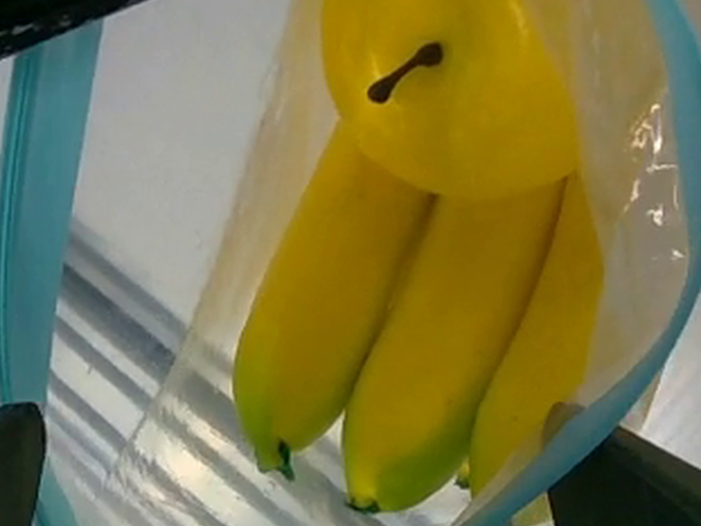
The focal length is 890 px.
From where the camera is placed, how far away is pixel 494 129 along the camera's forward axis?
0.206 m

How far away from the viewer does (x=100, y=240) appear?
46.1 cm

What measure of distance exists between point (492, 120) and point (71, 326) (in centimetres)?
33.1

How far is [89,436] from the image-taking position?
1.547 feet

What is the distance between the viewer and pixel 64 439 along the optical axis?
0.479m

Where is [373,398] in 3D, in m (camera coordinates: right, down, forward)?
(0.006, 0.039, 0.253)

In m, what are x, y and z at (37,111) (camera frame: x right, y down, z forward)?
(-0.056, -0.027, 0.156)

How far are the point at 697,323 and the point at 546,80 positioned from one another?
18.4 cm

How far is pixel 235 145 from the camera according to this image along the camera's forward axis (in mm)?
425

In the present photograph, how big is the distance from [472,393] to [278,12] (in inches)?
9.21

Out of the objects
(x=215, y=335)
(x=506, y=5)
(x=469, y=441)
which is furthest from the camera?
(x=215, y=335)

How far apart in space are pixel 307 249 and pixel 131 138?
22.5 cm

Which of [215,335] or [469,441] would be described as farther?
[215,335]

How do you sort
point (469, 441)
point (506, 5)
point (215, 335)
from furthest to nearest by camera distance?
point (215, 335), point (469, 441), point (506, 5)

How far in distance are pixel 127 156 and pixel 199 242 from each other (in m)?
0.061

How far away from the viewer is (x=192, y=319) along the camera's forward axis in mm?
441

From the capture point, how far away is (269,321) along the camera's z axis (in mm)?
257

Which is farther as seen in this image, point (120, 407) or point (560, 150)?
point (120, 407)

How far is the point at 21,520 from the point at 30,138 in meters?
0.067

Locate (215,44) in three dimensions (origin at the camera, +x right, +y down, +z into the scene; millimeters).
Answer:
(-65, -105, 425)

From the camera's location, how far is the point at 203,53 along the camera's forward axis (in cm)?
42.8

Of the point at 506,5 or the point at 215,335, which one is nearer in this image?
the point at 506,5

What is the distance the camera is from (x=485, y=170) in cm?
21.3
